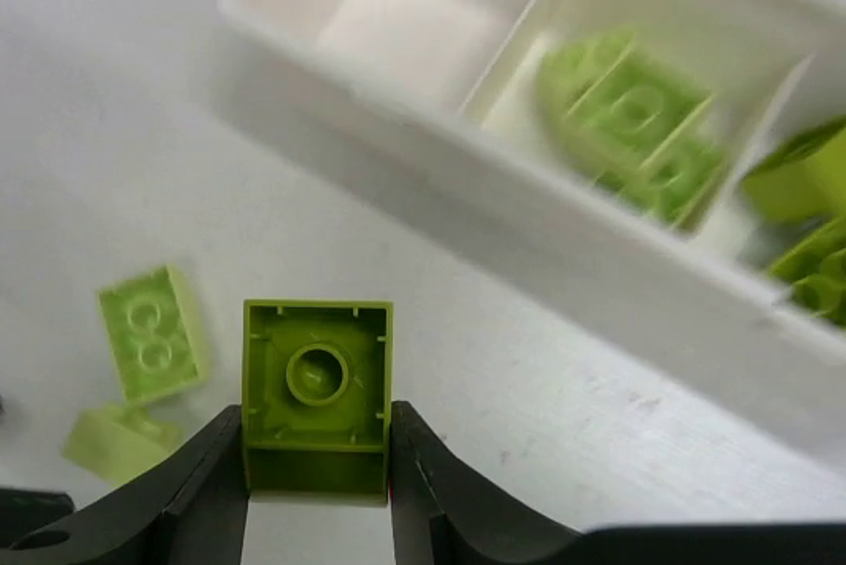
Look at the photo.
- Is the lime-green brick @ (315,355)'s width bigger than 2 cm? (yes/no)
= yes
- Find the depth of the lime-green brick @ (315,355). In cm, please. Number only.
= 14.2
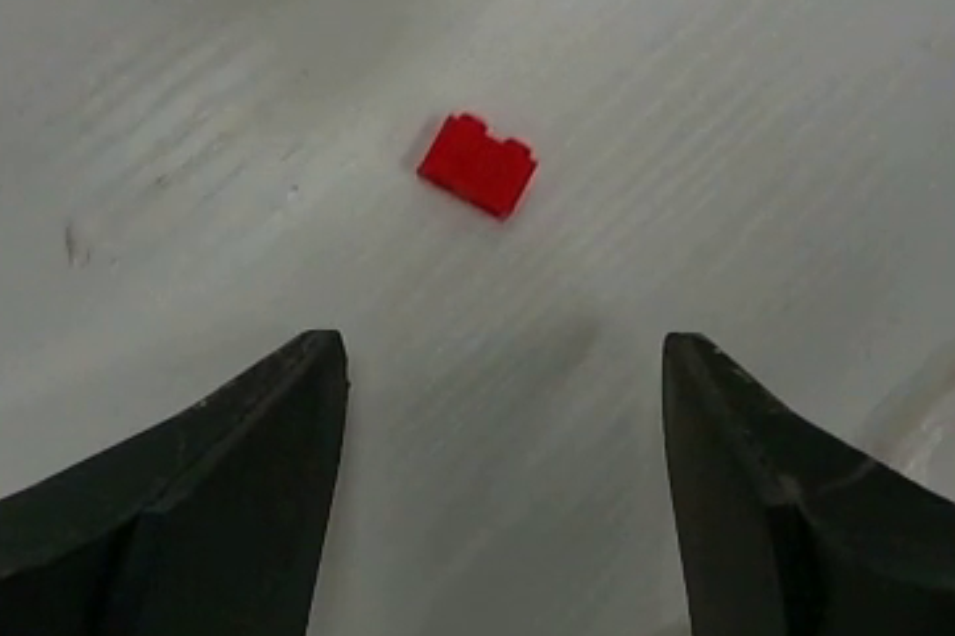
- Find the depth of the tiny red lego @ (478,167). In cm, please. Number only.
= 16.1
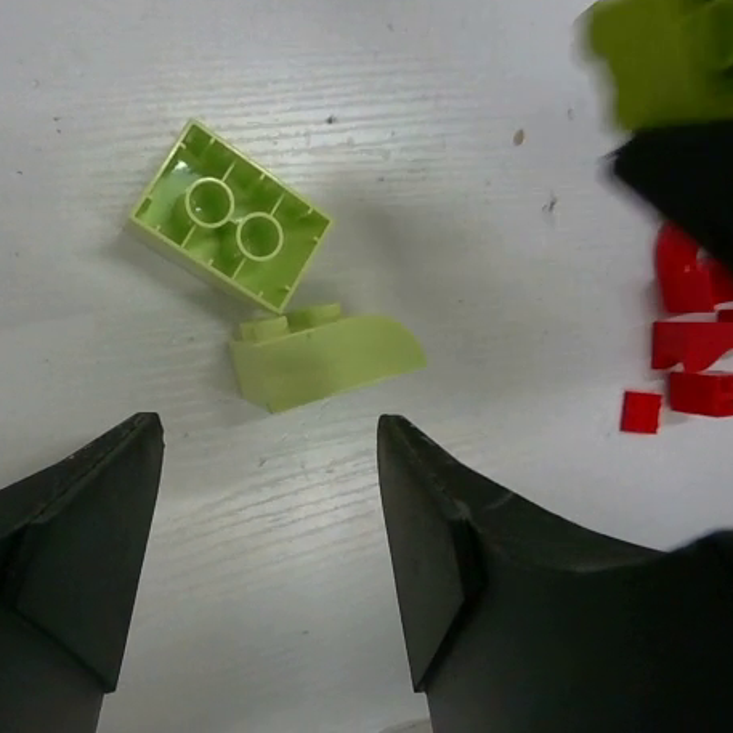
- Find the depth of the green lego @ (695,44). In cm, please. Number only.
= 10.9
